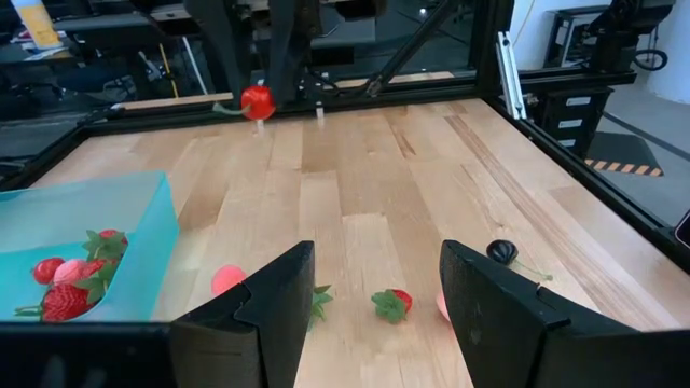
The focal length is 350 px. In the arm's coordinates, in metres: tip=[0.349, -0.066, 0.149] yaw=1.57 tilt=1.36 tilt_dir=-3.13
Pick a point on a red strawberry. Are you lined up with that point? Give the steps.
Red strawberry: at (44, 269)
Where the gripper would land if lowered vertically: below the image
Error right in the image ≈ -0.298 m
Error up in the image ≈ 0.149 m
Image right, in the arm's axes = (cos(yaw), sin(yaw)) = (cos(1.57), sin(1.57)) = (0.001, 1.000)
Image up, in the arm's axes = (-sin(yaw), cos(yaw)) = (-1.000, 0.001)
Move = error right × image right + error up × image up = -0.298 × (0.001, 1.000) + 0.149 × (-1.000, 0.001) = (-0.149, -0.298) m
Target = tip + move = (0.349, -0.066) + (-0.149, -0.298) = (0.200, -0.364) m
Distance to move = √((-0.149)² + (-0.298)²) = 0.333 m
Lined up (within 0.02 m)? 0.333 ≥ 0.02, so no
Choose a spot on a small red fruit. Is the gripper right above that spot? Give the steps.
Small red fruit: at (257, 98)
Where the gripper would land if lowered vertically: below the image
Error right in the image ≈ -0.076 m
Error up in the image ≈ 0.166 m
Image right, in the arm's axes = (cos(yaw), sin(yaw)) = (cos(1.57), sin(1.57)) = (0.001, 1.000)
Image up, in the arm's axes = (-sin(yaw), cos(yaw)) = (-1.000, 0.001)
Move = error right × image right + error up × image up = -0.076 × (0.001, 1.000) + 0.166 × (-1.000, 0.001) = (-0.166, -0.076) m
Target = tip + move = (0.349, -0.066) + (-0.166, -0.076) = (0.183, -0.142) m
Distance to move = √((-0.166)² + (-0.076)²) = 0.183 m
Lined up (within 0.02 m)? 0.183 ≥ 0.02, so no
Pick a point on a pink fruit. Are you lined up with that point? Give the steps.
Pink fruit: at (226, 276)
Where the gripper would land if lowered vertically: below the image
Error right in the image ≈ -0.119 m
Error up in the image ≈ 0.126 m
Image right, in the arm's axes = (cos(yaw), sin(yaw)) = (cos(1.57), sin(1.57)) = (0.001, 1.000)
Image up, in the arm's axes = (-sin(yaw), cos(yaw)) = (-1.000, 0.001)
Move = error right × image right + error up × image up = -0.119 × (0.001, 1.000) + 0.126 × (-1.000, 0.001) = (-0.126, -0.119) m
Target = tip + move = (0.349, -0.066) + (-0.126, -0.119) = (0.223, -0.185) m
Distance to move = √((-0.126)² + (-0.119)²) = 0.173 m
Lined up (within 0.02 m)? 0.173 ≥ 0.02, so no
